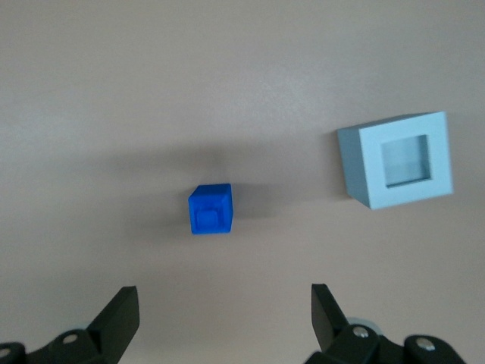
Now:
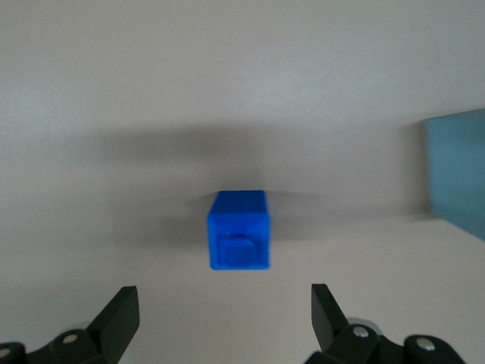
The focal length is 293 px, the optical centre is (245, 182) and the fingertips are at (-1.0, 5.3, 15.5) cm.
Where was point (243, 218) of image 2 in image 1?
[212, 198]
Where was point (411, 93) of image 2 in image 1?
[325, 112]
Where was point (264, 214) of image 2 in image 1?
[226, 195]
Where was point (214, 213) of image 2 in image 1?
[193, 196]
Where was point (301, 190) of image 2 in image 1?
[256, 182]
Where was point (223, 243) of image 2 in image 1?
[198, 214]
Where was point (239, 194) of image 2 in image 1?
[212, 186]
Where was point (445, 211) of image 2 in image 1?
[355, 194]
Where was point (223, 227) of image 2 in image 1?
[198, 205]
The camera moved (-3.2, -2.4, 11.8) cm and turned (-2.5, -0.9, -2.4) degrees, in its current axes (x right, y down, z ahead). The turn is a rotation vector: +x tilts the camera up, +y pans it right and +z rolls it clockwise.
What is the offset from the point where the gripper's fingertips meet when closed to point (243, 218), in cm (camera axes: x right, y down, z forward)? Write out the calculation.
Same point in image 1: (212, 198)
Lens distortion: small
Corrected for the turn = (212, 198) rotated by (2.5, 0.9, 2.4) degrees = (216, 184)
Parallax in y = 184 − 218 = -34 px
Pixels from centre = 184 − 182 = 2 px
Depth = (focal length × move down − pixels from centre × move ahead) ÷ parallax = (293 × (-2.4) − 2 × 11.8) ÷ (-34) = (-703.2 − 23.6) ÷ (-34) = -726.8 ÷ (-34) = 21.4 cm
Right of the camera = (x − centre x) × depth ÷ focal length = (243 − 245) × 21.4 ÷ 293 = -0.1 cm
Down from the camera = (y − centre y) × depth ÷ focal length = (218 − 182) × 21.4 ÷ 293 = 2.6 cm
From the fingertips = (right, down, depth) − fingertips = (-0.1, 2.6, 21.4) − (-1.0, 5.3, 15.5) = (0.9, -2.7, 5.9) cm
Between the fingers? no
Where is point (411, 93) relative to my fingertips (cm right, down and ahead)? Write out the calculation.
Same point in image 1: (325, 112)
Lens distortion: small
Corrected for the turn = (325, 112) rotated by (2.5, 0.9, 2.4) degrees = (334, 102)
Parallax in x = 334 − 411 = -77 px
Pixels from centre = 334 − 245 = 89 px
Depth = (focal length × move right − pixels from centre × move ahead) ÷ parallax = (293 × (-3.2) − 89 × 11.8) ÷ (-77) = (-937.6 − 1050.2) ÷ (-77) = -1987.8 ÷ (-77) = 25.8 cm
Right of the camera = (x − centre x) × depth ÷ focal length = (411 − 245) × 25.8 ÷ 293 = 14.6 cm
Down from the camera = (y − centre y) × depth ÷ focal length = (93 − 182) × 25.8 ÷ 293 = -7.8 cm
From the fingertips = (right, down, depth) − fingertips = (14.6, -7.8, 25.8) − (-1.0, 5.3, 15.5) = (15.6, -13.1, 10.3) cm
Between the fingers? no
